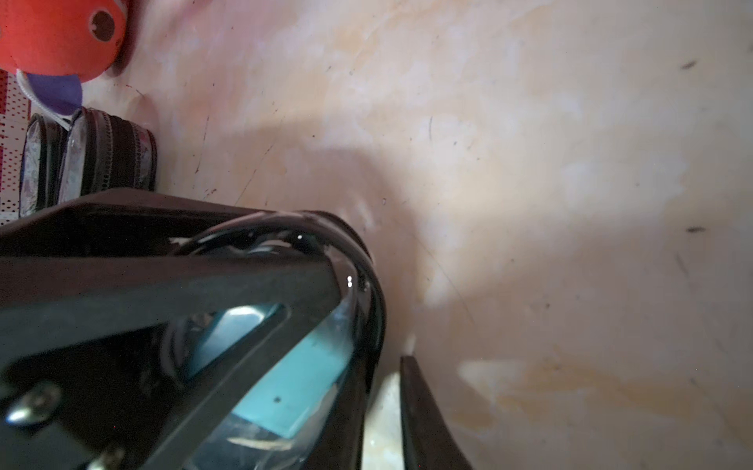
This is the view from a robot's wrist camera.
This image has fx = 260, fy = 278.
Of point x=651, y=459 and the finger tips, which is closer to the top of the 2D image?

The finger tips.

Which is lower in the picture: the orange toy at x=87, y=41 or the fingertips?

The fingertips.

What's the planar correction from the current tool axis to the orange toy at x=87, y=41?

22.9 cm to the left, 11.9 cm up.

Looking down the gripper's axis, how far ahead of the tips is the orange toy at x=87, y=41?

18.0 cm.

